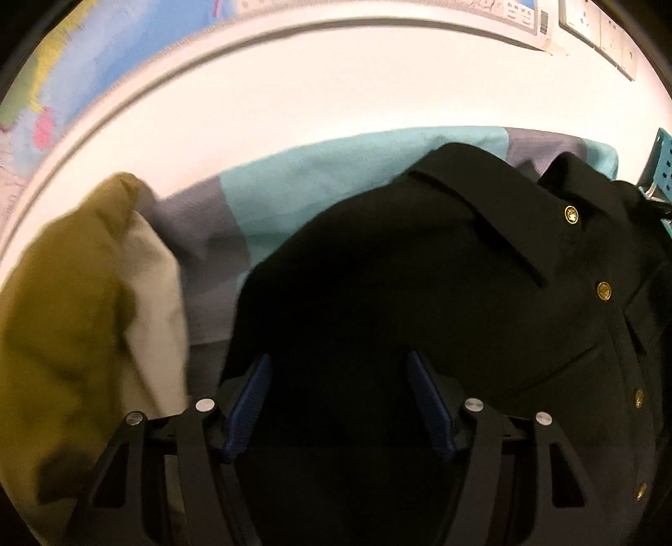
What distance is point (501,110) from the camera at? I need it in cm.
Its depth is about 14.8 cm.
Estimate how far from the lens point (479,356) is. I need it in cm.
It's 11.8 cm away.
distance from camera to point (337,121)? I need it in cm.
14.7 cm from the camera.
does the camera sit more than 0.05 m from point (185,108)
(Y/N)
Y
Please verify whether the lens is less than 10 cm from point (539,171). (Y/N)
N
